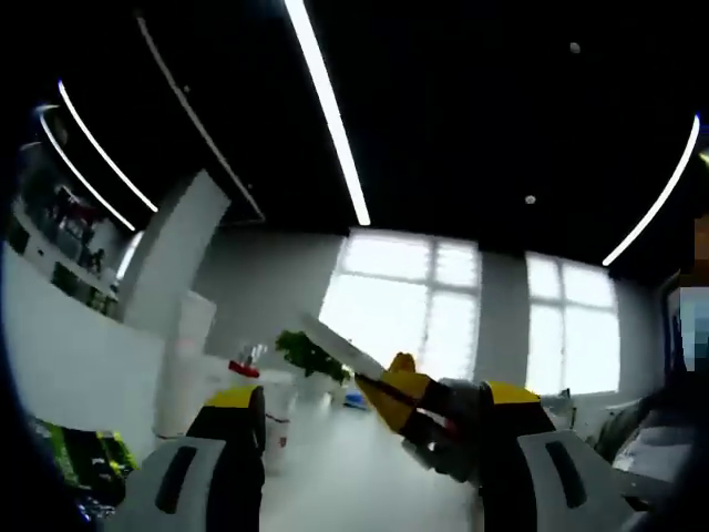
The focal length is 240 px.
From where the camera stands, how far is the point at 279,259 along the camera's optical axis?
2911 mm

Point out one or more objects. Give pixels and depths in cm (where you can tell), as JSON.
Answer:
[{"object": "white counter", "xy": [222, 382]}, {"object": "green plant", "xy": [310, 358], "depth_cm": 92.0}, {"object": "white column", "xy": [166, 266], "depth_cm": 190.3}, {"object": "dark ceiling", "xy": [476, 100], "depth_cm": 131.8}]

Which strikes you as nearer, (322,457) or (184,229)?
(322,457)

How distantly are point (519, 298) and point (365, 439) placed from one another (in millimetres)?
2448

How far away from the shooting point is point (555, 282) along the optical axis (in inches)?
86.39

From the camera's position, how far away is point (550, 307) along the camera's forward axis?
6.861 feet

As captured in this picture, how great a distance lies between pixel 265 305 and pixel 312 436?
2497 millimetres

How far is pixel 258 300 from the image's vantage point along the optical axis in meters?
2.694

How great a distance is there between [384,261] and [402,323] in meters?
0.765

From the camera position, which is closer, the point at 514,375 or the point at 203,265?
the point at 514,375

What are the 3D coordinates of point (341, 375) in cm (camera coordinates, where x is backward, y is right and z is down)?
(-97.7, -10.7, 42.1)

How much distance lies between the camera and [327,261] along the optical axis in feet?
9.164

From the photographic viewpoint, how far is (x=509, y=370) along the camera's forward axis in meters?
1.930

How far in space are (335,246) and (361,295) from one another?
72.2 cm

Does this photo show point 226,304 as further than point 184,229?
Yes

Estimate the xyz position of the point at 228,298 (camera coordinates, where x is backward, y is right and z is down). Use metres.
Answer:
(-2.780, -1.850, 0.255)

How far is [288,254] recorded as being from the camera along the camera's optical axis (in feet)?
9.607

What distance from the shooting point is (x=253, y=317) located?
2.603 meters
